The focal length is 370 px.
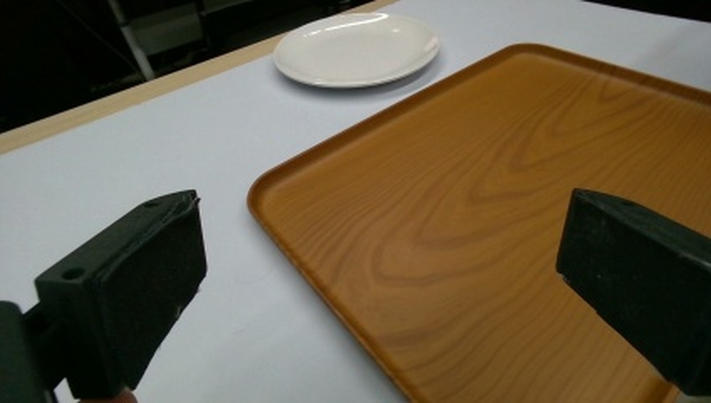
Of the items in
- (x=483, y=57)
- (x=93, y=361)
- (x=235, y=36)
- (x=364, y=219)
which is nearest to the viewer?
(x=93, y=361)

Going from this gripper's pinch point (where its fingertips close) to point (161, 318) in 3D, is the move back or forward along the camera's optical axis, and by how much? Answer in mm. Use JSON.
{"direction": "back", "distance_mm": 38}

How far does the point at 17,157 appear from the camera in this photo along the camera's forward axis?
357mm

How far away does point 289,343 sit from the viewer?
204mm

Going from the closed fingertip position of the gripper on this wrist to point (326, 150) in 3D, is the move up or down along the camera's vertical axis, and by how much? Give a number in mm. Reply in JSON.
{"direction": "up", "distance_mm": 46}

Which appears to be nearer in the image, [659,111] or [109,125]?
[659,111]

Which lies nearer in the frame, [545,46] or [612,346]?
[612,346]

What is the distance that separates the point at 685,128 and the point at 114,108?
1.877 feet

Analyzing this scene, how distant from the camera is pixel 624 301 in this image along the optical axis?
0.250 ft

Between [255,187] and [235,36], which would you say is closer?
[255,187]

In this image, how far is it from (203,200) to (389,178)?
150 mm

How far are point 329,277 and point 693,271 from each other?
0.19 meters

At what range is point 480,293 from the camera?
0.705 feet

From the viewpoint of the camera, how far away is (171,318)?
0.254 ft

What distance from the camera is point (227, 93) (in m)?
0.42

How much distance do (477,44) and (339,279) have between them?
0.37 m

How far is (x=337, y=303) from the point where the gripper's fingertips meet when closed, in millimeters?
122

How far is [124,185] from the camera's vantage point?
31.3 cm

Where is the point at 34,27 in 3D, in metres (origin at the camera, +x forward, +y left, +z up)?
(1.307, 1.160, 0.628)

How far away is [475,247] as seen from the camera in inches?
9.35

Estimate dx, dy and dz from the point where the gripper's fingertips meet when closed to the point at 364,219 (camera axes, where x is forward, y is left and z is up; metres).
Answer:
(0.150, 0.003, -0.010)

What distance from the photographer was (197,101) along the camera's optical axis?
0.41 meters

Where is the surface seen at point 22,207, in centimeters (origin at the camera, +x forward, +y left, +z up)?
(30.3, 28.0, -0.5)

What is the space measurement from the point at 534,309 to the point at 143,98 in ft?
1.51

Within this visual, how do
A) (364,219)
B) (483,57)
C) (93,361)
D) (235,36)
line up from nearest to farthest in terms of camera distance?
(93,361), (364,219), (483,57), (235,36)

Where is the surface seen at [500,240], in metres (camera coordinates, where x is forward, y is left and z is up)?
(0.240, -0.095, -0.026)

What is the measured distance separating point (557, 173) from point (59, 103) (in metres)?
1.79
